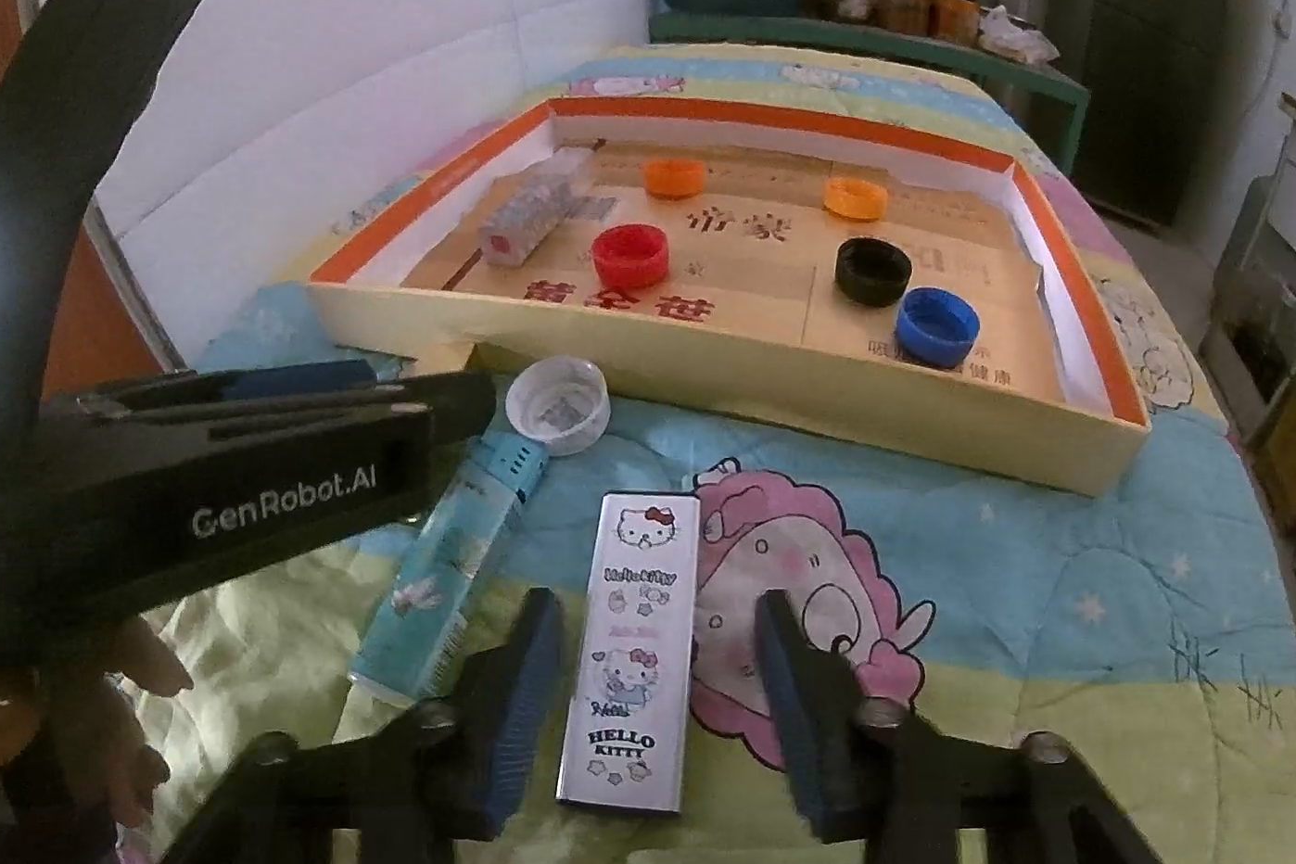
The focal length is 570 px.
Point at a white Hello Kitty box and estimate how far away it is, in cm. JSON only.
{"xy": [628, 705], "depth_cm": 11.1}
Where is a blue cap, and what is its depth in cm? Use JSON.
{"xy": [938, 328], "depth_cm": 18.6}
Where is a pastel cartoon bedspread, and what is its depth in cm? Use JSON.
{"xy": [1128, 621], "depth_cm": 12.0}
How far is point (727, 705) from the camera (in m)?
0.120
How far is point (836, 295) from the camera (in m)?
0.209
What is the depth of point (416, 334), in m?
0.187
